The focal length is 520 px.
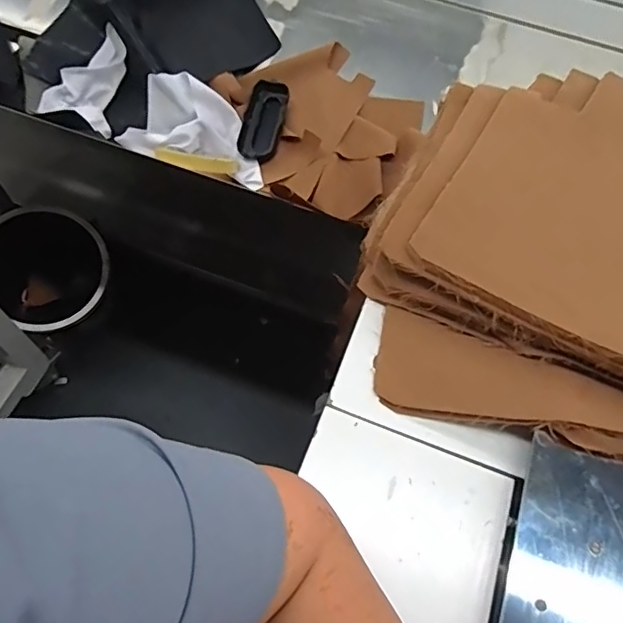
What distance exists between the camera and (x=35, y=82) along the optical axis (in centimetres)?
73.9

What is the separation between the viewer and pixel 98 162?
4.598 feet

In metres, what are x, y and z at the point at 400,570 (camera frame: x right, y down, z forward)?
(0.060, 0.175, 0.349)

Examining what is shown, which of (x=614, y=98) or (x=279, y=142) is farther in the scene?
(x=279, y=142)

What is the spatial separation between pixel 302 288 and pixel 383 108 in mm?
669

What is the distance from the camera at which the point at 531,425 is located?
0.375m

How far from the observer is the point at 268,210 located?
4.176 feet

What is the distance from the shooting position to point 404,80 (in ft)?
2.384

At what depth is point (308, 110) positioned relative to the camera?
709mm

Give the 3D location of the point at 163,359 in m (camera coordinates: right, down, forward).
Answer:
(-0.368, 0.119, 1.285)

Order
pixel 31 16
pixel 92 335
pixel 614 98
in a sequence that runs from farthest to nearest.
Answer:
pixel 92 335 > pixel 31 16 > pixel 614 98

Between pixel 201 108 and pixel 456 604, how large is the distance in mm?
640

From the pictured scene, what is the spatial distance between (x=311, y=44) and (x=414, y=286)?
48.4 cm

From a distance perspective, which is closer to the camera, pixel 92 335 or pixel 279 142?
pixel 279 142

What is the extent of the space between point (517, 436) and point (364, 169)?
0.419 m

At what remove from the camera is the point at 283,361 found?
1348 millimetres

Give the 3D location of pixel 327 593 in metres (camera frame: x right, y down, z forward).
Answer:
(0.008, 0.146, 0.269)

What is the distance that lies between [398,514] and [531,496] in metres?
0.092

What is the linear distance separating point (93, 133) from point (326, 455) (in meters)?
0.502

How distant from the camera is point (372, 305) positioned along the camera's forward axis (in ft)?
1.451

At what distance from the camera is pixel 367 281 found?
17.56 inches

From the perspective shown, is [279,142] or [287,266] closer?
[279,142]

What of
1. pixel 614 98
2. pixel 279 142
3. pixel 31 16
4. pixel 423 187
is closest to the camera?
pixel 423 187
